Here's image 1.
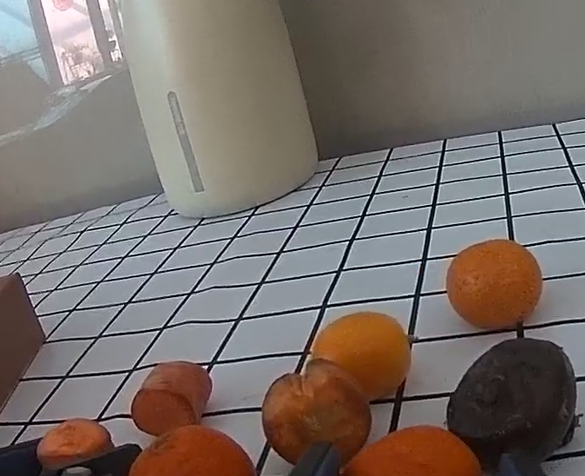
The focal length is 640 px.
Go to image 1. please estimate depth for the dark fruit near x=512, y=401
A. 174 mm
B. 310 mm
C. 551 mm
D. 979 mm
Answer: A
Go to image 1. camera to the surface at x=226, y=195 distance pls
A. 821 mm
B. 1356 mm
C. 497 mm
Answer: C
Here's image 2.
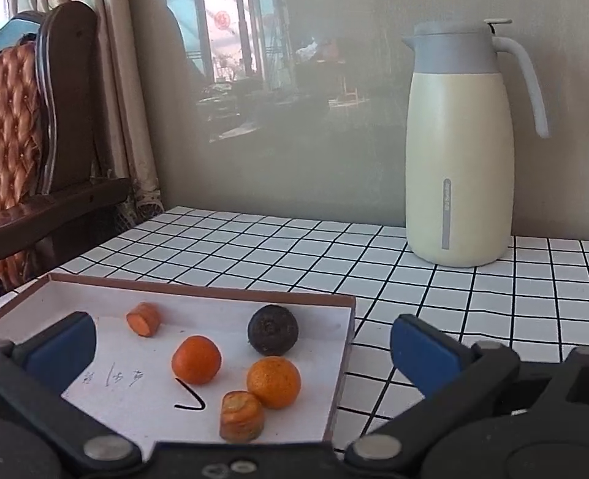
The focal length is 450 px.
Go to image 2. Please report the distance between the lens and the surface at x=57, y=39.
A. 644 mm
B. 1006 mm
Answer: A
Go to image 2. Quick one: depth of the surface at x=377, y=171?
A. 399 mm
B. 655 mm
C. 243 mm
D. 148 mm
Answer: B
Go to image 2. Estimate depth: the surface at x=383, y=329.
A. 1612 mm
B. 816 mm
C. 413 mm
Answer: C
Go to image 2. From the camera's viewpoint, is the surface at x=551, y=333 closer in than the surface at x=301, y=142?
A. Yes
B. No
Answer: A
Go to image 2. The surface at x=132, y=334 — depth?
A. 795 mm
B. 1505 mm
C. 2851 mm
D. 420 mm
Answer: D
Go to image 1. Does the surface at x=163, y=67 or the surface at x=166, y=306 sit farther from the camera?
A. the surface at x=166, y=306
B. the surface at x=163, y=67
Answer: B
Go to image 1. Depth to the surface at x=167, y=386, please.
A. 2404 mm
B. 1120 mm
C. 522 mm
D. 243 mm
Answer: D
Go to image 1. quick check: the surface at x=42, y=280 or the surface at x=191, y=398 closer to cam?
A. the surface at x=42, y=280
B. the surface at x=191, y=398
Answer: B
